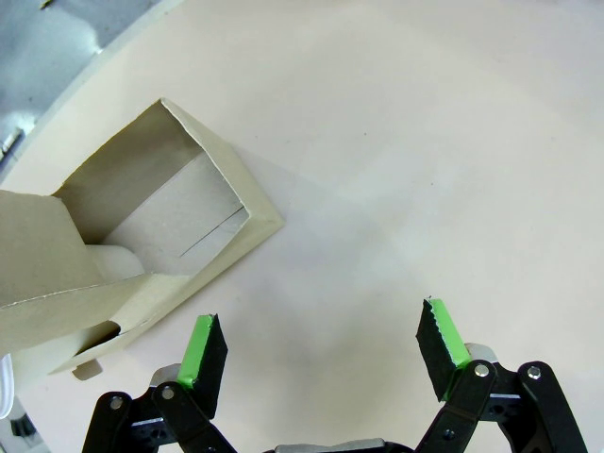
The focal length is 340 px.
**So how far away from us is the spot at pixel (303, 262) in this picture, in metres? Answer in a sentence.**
The distance from the camera to the spot at pixel (303, 262) is 0.241 metres.

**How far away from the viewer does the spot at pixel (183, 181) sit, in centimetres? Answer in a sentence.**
The spot at pixel (183, 181) sits 25.8 centimetres from the camera.

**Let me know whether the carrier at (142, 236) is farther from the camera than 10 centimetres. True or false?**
True.

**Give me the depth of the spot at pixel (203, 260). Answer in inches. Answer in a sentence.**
Measured from the camera, the spot at pixel (203, 260) is 9.9 inches away.

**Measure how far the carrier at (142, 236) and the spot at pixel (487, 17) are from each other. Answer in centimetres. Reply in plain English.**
Straight-line distance, the carrier at (142, 236) to the spot at pixel (487, 17): 35.6 centimetres.

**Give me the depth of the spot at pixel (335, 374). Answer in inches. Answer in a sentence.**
The camera is separated from the spot at pixel (335, 374) by 9.2 inches.

